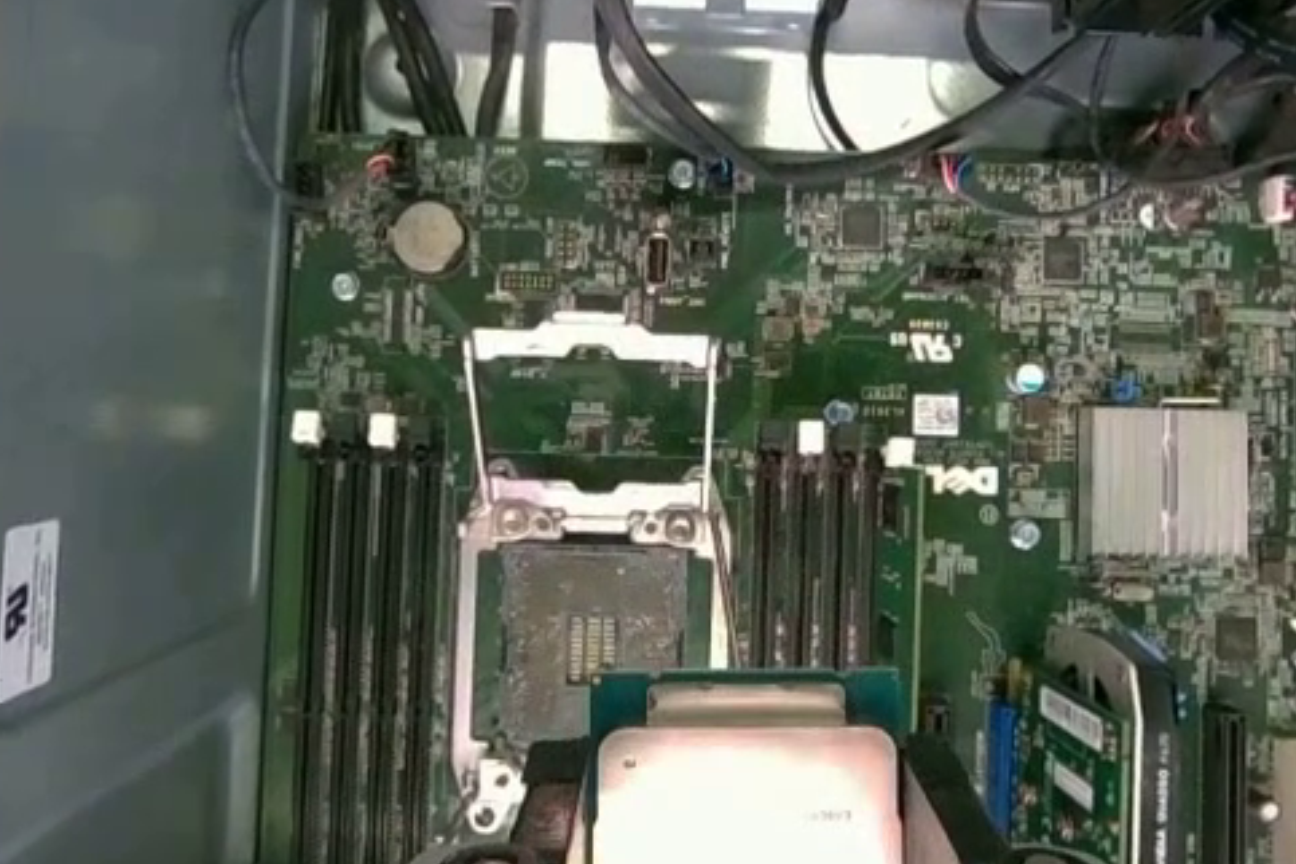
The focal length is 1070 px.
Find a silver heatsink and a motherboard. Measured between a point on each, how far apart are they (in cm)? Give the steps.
Silver heatsink: at (1163, 473), depth ~ 29.2 cm
Motherboard: at (631, 406), depth ~ 30.1 cm
Difference across the image ~ 14.8 cm
Depth difference = 30.1 - 29.2 = 0.9 cm
Straight-line distance = sqrt(difference across the image**2 + depth difference**2) = sqrt(14.8**2 + 0.9**2) = 14.8 cm
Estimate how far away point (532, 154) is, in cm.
30.5
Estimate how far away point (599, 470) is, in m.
0.300
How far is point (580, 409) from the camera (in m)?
0.301
